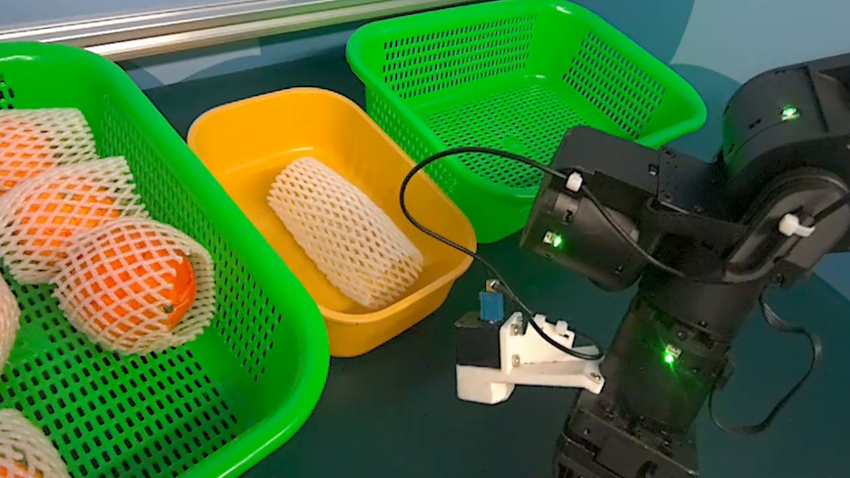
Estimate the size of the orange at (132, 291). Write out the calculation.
Real size ≈ 7.5 cm
Edge pixels: (85, 244), (170, 329)
Apparent size = √((170 - 85)² + (329 - 244)²) = 120 px
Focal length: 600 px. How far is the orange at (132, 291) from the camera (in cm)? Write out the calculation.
Distance = focal length · real size / apparent size = 600 · 7.5 / 120 = 37.5 cm
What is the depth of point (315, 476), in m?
0.388
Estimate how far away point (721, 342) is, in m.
0.298
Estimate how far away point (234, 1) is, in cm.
61.0
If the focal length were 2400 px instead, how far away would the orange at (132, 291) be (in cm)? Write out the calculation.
Distance = focal length · real size / apparent size = 2400 · 7.5 / 120 = 150.0 cm
